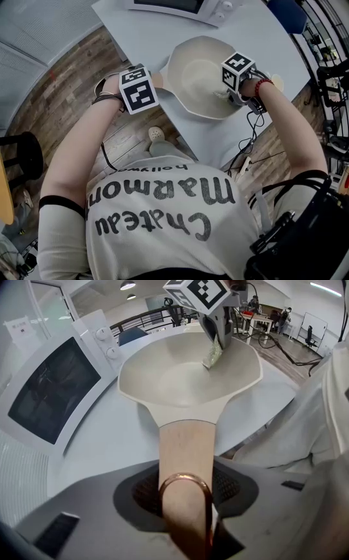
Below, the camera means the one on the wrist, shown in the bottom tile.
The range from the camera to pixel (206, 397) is 209 mm.
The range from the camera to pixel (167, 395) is 240 mm.
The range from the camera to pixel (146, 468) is 88 mm.
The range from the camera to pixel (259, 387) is 201 mm.
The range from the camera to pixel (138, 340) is 612 mm.
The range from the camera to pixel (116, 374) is 319 mm.
